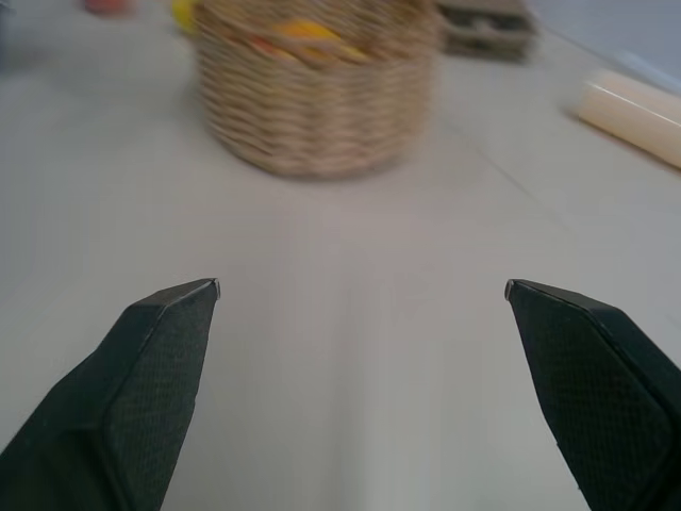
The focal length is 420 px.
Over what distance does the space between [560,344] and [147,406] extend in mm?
74

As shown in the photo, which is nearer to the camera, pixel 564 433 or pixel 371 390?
pixel 564 433

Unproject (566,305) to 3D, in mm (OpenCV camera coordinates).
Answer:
(43, 10, 77)

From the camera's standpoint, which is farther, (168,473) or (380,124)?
(380,124)

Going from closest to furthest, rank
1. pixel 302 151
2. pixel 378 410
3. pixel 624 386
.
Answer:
pixel 624 386 < pixel 378 410 < pixel 302 151

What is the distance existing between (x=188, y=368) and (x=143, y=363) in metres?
0.020

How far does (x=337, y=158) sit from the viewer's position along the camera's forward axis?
12.82 inches

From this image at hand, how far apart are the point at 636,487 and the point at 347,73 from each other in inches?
10.49

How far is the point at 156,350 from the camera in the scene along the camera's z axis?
0.068m

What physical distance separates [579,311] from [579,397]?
0.049 feet

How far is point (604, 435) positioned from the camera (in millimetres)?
66

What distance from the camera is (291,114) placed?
0.964 ft

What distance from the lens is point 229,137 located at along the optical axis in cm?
33.1

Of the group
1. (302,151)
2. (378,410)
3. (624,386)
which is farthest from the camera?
(302,151)

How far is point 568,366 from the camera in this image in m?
0.076

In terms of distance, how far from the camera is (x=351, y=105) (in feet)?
0.972

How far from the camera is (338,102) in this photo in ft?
0.951

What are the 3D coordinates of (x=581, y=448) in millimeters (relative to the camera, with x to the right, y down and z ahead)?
(43, 34, 72)

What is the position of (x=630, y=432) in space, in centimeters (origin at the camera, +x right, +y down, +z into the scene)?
(4.4, 2.7, 6.2)

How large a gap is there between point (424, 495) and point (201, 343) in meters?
0.138

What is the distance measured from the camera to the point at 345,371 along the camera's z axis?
216mm

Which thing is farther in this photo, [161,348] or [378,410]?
[378,410]
